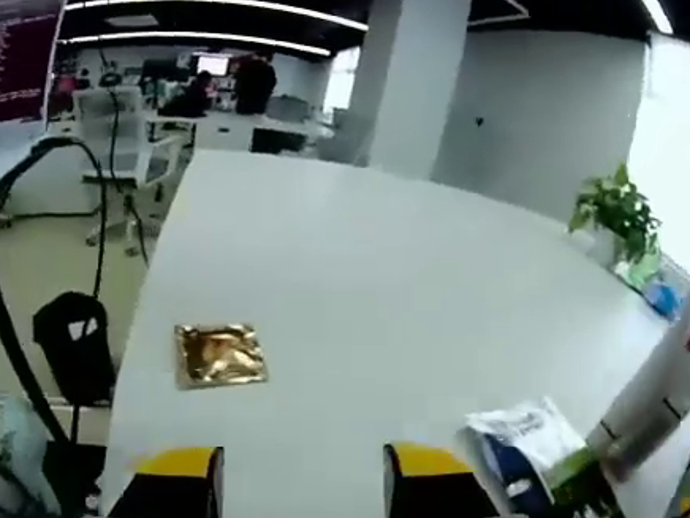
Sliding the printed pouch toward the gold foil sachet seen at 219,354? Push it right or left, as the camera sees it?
Left.
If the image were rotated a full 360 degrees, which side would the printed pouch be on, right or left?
Right.
